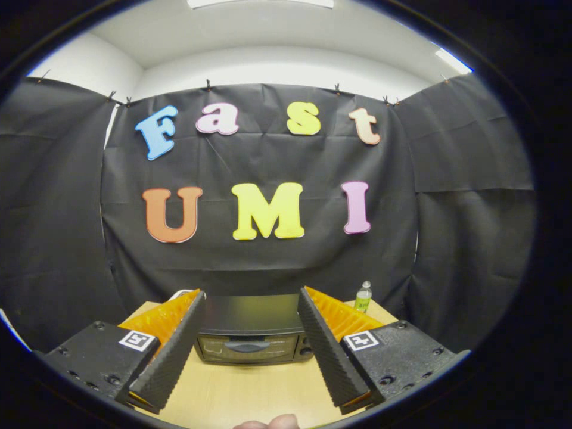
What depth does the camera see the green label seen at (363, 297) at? Maybe 0.599 meters.
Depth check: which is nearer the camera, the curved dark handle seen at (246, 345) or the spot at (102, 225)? The curved dark handle seen at (246, 345), by the look of it.
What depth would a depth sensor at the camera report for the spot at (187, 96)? 0.827 meters, roughly.
